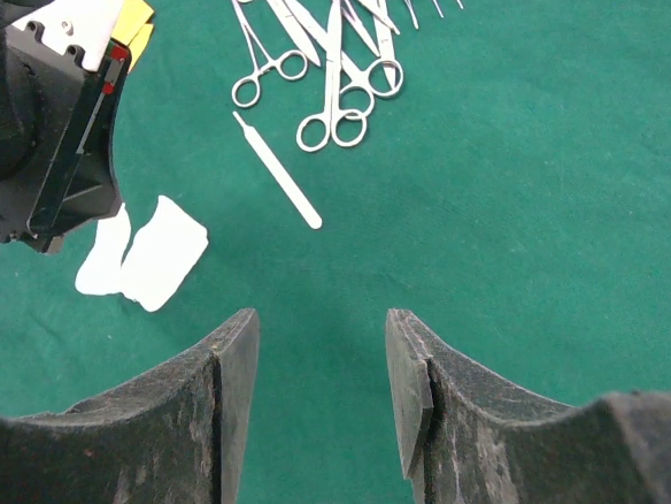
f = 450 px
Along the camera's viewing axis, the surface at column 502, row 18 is 31 centimetres out.
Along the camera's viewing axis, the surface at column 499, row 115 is 29 centimetres out.
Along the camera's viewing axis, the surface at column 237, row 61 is 37 centimetres out.
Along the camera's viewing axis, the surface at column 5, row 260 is 38 centimetres out.
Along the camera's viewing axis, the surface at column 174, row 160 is 36 centimetres out.
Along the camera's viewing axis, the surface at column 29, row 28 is 18 centimetres out.
